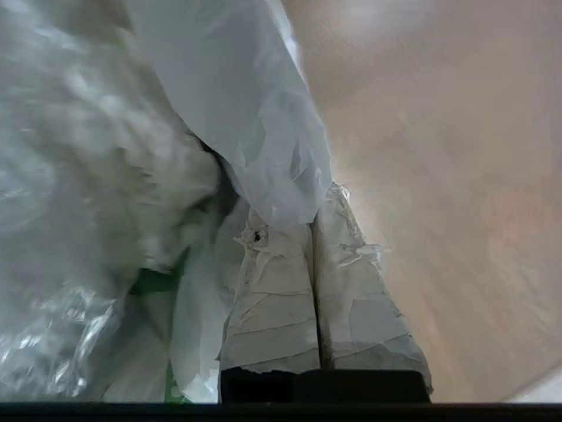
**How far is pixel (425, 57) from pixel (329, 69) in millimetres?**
116

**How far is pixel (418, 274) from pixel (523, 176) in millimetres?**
207

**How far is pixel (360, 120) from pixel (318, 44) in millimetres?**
101

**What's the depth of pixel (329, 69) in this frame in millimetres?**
424

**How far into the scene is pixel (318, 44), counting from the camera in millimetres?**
410

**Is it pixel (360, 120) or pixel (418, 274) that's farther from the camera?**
pixel (418, 274)

